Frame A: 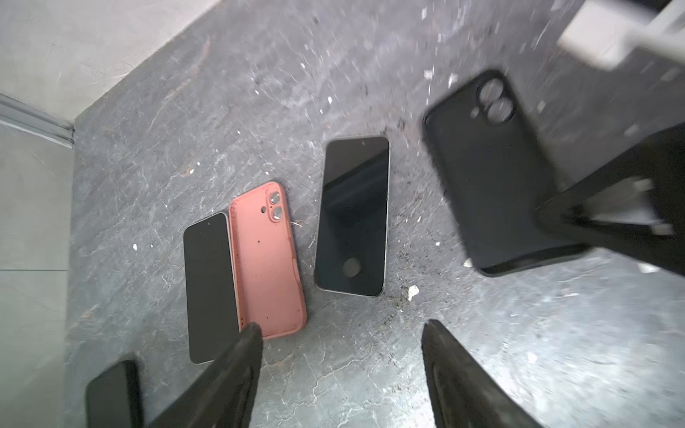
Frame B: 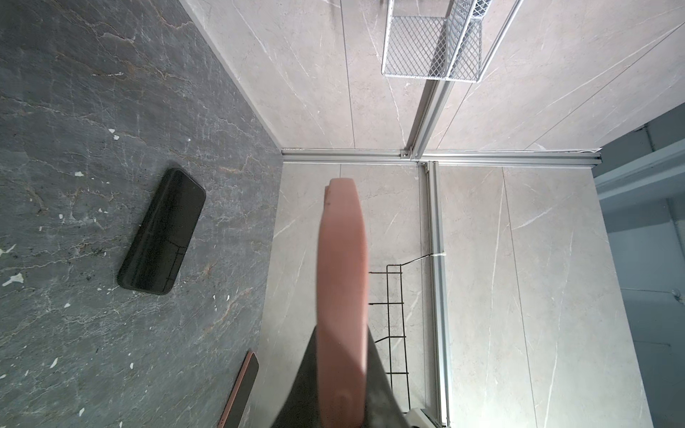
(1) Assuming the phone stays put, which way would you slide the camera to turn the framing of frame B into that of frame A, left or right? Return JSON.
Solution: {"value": "left"}
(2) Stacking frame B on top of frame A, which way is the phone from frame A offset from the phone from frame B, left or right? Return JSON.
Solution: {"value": "right"}
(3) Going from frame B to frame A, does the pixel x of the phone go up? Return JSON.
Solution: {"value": "yes"}
